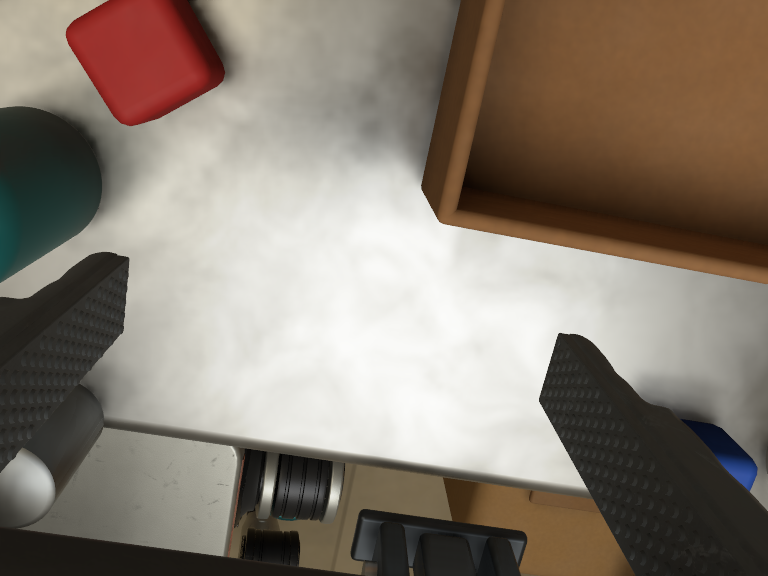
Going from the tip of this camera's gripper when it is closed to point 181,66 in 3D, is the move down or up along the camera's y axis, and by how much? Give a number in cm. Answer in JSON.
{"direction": "up", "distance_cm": 11.0}

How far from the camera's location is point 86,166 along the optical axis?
33.8cm

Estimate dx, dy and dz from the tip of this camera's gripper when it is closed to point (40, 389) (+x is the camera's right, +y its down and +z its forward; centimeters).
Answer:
(-6.1, 0.8, -6.1)

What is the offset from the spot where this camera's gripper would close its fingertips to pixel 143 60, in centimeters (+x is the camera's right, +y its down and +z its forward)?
(-9.2, -11.2, 8.9)

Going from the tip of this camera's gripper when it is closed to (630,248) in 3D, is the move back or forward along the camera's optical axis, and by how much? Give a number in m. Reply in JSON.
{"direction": "forward", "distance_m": 0.095}

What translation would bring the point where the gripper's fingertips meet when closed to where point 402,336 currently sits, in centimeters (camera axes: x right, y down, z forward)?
(2.3, 1.5, 18.9)

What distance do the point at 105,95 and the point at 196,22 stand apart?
58 mm

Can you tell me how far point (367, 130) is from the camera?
359 millimetres

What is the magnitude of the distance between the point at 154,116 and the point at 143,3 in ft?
0.160

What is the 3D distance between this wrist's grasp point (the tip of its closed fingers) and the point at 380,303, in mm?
183

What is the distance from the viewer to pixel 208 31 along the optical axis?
0.341 m

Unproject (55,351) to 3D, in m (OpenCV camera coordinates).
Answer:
(-0.073, 0.014, 0.151)

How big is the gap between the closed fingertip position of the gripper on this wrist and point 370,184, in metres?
0.175

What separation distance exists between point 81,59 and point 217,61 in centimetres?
6.1

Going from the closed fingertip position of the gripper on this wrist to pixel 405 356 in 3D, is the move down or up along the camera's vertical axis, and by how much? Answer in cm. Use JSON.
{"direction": "down", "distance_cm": 2.7}

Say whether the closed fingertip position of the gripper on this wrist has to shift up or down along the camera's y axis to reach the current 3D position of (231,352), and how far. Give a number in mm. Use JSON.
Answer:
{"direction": "down", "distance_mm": 24}

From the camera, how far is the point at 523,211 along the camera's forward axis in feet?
1.063

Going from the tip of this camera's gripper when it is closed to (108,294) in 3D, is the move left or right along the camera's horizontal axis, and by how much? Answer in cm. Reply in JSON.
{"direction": "left", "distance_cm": 6.1}

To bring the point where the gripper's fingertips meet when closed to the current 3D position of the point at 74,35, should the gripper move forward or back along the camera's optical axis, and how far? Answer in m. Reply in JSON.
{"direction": "forward", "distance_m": 0.085}

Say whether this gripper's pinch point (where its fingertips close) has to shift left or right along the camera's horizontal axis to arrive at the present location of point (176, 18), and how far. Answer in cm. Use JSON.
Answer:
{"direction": "left", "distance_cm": 7.7}
